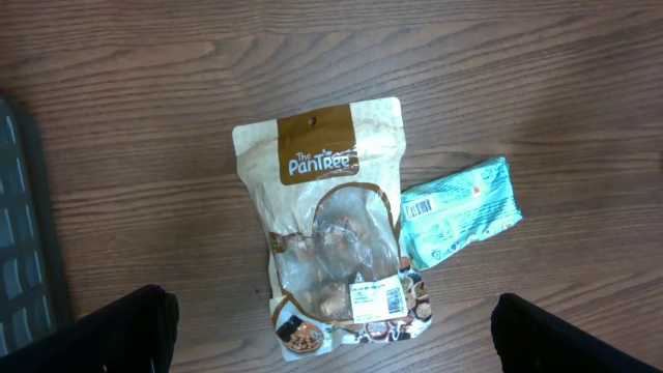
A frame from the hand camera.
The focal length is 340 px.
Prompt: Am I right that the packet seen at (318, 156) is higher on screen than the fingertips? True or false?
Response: True.

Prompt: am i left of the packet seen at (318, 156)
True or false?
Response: false

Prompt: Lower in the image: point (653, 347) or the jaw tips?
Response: Point (653, 347) is lower in the image.

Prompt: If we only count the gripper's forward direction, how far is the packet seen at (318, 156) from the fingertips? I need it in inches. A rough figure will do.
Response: Still 8 in.

